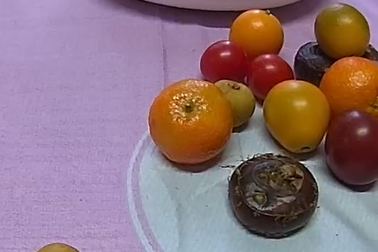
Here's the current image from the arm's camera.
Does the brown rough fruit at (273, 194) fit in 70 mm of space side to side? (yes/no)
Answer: Yes
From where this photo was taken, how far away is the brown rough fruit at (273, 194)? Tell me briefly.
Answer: The distance from the camera to the brown rough fruit at (273, 194) is 17.3 cm.
